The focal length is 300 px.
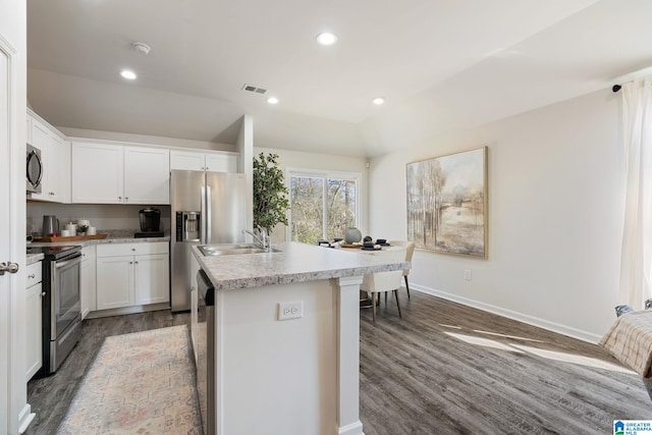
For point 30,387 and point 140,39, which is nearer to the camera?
point 30,387

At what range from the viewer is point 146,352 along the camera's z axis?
263cm

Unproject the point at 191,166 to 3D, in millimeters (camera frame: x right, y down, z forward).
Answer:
(-1904, -719, 4203)

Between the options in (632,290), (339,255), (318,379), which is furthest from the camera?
(632,290)

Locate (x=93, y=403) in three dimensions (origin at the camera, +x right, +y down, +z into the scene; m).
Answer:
(-1.50, 1.20, 1.92)

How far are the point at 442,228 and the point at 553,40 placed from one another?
8.23ft

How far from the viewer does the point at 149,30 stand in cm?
248

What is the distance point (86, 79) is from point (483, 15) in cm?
408

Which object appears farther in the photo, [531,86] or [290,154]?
[290,154]

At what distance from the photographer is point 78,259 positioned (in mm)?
2799

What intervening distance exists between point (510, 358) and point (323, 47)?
3.21 metres

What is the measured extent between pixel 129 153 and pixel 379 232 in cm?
424

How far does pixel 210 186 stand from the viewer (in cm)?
387

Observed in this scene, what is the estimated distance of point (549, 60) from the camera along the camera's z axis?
9.12 ft

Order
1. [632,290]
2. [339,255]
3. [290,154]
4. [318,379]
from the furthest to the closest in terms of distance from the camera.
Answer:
1. [290,154]
2. [632,290]
3. [339,255]
4. [318,379]

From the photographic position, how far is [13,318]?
1.58 meters

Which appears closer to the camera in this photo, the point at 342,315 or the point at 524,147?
the point at 342,315

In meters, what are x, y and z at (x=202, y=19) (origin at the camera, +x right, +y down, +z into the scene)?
(-0.97, -1.55, 2.33)

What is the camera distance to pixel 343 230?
600cm

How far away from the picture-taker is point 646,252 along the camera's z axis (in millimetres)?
2527

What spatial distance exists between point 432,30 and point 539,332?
315 centimetres

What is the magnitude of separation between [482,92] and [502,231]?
1.69 m

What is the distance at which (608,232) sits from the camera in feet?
9.27
